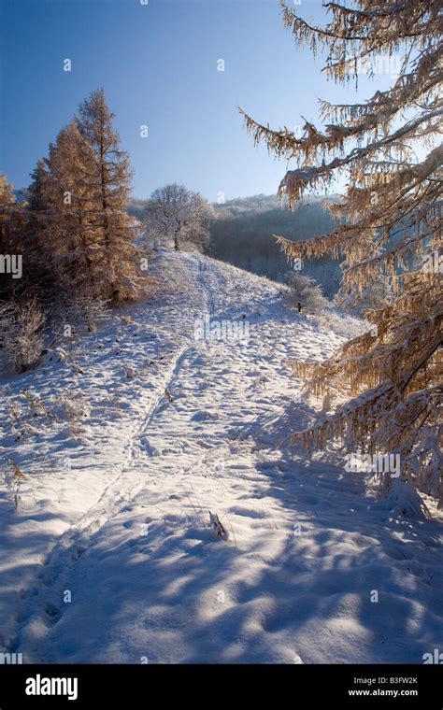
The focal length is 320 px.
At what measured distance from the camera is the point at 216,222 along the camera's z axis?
250 feet

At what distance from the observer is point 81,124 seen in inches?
627

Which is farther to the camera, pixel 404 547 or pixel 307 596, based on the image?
pixel 404 547

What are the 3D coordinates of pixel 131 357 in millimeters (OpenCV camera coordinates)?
(-3483, 90, 12383)

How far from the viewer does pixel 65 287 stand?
16750mm

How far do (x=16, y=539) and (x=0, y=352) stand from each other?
1036 cm

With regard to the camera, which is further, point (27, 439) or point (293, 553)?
point (27, 439)

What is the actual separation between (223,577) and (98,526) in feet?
6.34

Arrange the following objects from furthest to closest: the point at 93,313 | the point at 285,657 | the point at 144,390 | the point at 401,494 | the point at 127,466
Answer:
the point at 93,313 → the point at 144,390 → the point at 127,466 → the point at 401,494 → the point at 285,657

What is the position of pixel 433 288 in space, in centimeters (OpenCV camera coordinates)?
(313, -99, 475)

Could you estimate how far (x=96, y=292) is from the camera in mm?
17062

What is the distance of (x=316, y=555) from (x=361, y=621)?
0.86 m

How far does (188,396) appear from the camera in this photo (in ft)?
31.1

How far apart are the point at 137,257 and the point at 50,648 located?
20133mm

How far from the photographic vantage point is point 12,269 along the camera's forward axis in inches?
658

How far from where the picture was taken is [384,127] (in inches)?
161

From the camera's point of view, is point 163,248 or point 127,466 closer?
point 127,466

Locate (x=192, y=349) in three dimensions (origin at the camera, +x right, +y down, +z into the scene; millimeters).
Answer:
(-1232, -215, 13422)

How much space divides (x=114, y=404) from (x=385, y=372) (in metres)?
6.73

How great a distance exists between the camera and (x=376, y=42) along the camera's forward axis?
15.0 feet

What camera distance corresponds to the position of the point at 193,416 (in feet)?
27.0

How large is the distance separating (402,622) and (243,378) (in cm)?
830

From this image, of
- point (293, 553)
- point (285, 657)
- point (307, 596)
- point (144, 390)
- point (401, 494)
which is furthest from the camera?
point (144, 390)
